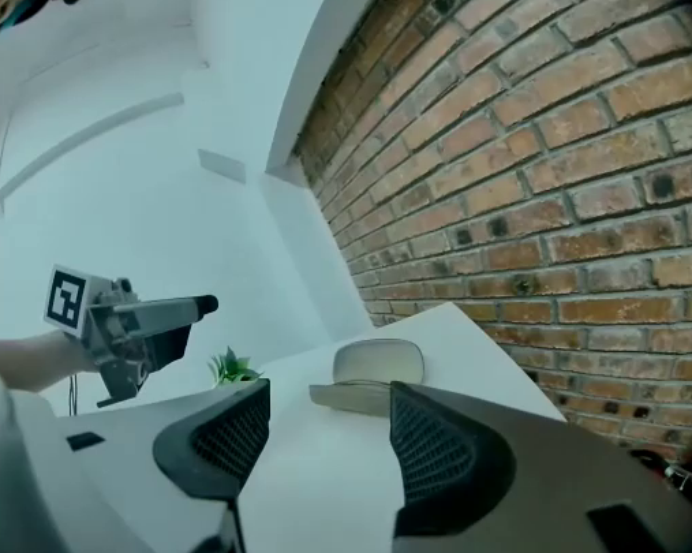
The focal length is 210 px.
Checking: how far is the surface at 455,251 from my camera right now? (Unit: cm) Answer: 44.3 centimetres.
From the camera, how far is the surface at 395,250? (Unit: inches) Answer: 23.5 inches.
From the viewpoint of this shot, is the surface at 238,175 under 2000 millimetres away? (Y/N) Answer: Y.
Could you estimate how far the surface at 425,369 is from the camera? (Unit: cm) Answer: 31.2 centimetres.
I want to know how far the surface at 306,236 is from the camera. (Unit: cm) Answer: 80.7 centimetres.
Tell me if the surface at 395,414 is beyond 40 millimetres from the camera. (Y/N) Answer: Y.
